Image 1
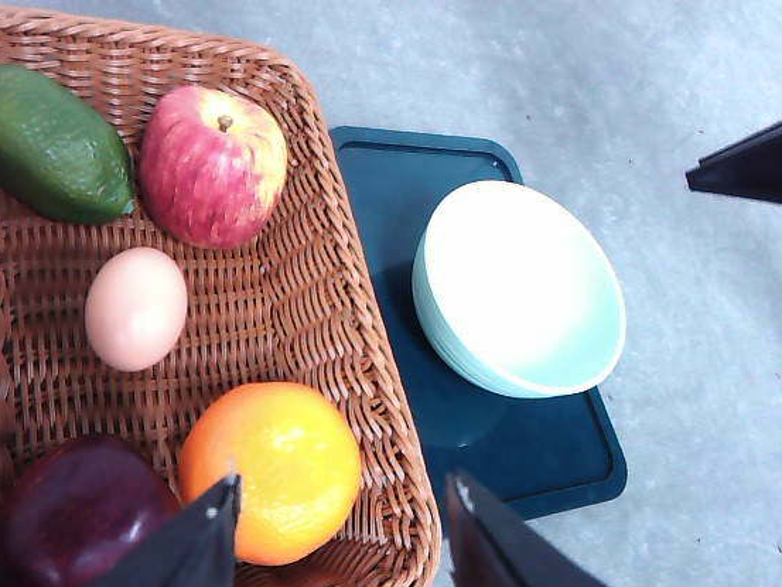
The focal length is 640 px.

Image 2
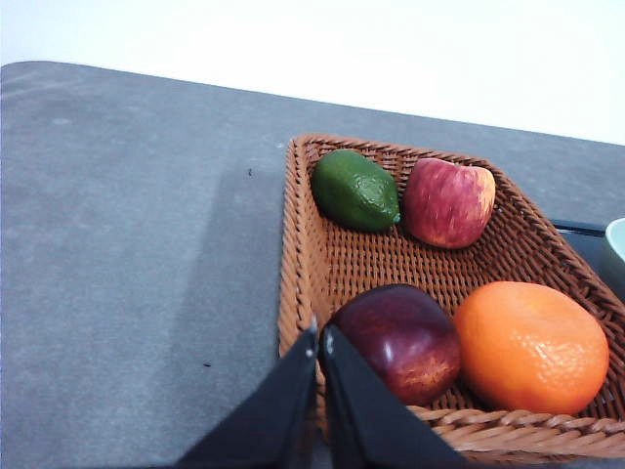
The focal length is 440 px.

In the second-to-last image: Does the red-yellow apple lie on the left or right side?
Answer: left
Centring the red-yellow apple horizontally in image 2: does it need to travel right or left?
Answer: left
